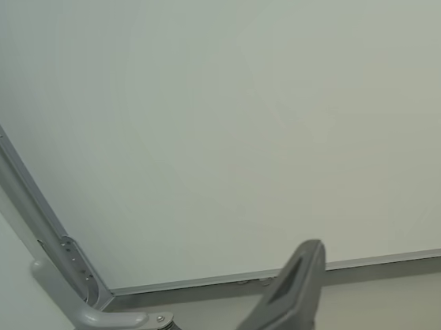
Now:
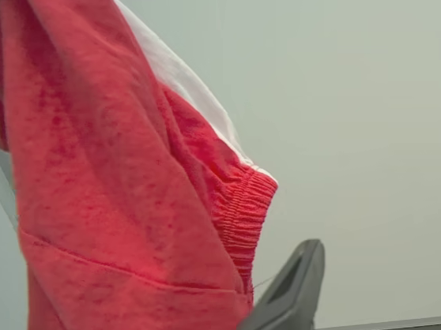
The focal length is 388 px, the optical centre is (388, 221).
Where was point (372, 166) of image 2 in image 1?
[346, 95]
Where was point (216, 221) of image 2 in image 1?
moved
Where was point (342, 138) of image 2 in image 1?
[313, 64]
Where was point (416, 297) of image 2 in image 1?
[395, 232]
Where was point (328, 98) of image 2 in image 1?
[296, 18]
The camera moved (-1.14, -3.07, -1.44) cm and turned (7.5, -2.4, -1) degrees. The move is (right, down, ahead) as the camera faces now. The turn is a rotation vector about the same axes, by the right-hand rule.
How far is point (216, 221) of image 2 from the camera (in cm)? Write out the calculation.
Same point in image 1: it moved, so can't triangulate
Depth by eye ~ 17.2 cm
